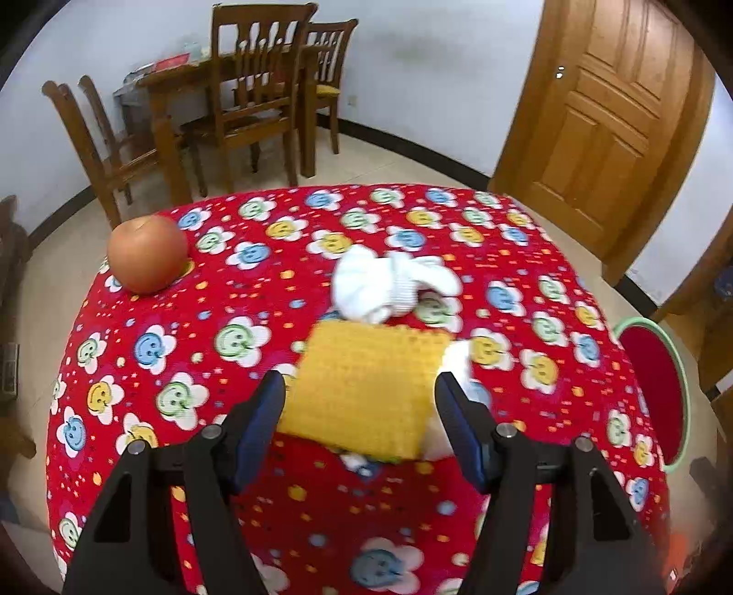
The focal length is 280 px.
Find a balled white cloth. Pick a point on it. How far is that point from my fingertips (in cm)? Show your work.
Where the fingertips would meet: pixel (363, 376), depth ≈ 13.1 cm
Balled white cloth: pixel (372, 288), depth ≈ 17.9 cm
Ahead = object depth - fingertip depth = 17.9 - 13.1 = 4.8 cm
Right of the fingertips ≈ 0.6 cm
Down from the fingertips ≈ -4.4 cm
Distance = sqrt(ahead^2 + right^2 + down^2) = sqrt(4.8^2 + 0.6^2 + (-4.4)^2) = 6.5 cm
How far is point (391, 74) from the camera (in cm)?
134.2
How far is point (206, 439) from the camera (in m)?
0.07
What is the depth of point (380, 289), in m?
0.18
